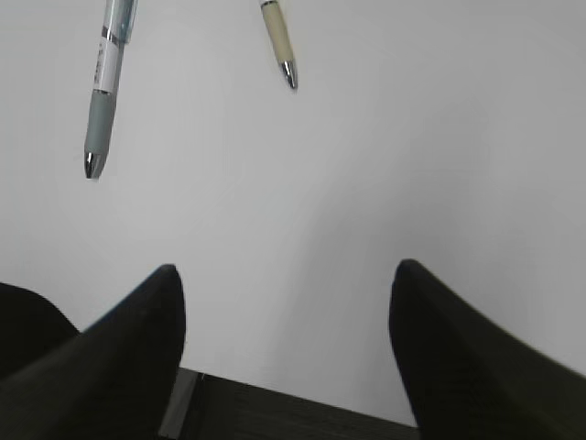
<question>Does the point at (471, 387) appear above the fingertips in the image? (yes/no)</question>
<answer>No.</answer>
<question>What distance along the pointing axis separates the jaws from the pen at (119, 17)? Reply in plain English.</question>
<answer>0.206 meters forward.</answer>
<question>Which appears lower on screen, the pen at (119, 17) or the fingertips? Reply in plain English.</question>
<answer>The fingertips are lower in the picture.</answer>
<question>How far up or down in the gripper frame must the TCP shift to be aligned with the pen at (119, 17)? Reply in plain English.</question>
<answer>0.062 meters up in the wrist view.</answer>
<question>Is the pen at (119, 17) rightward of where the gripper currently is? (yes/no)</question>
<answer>No</answer>
